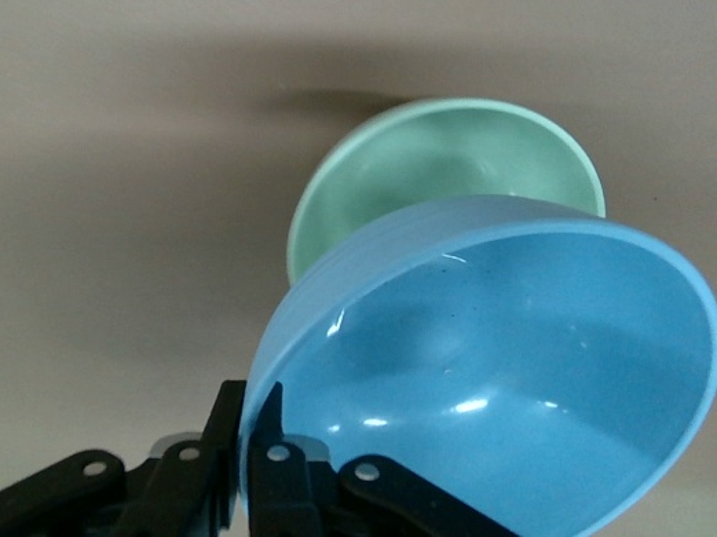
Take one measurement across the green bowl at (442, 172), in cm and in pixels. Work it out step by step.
Real size ≈ 12.2 cm
Edge pixels: (297, 205), (577, 144)
Apparent size = √((577 - 297)² + (205 - 144)²) = 287 px
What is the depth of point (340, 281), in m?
0.127
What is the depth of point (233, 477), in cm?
13.2
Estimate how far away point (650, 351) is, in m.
0.146
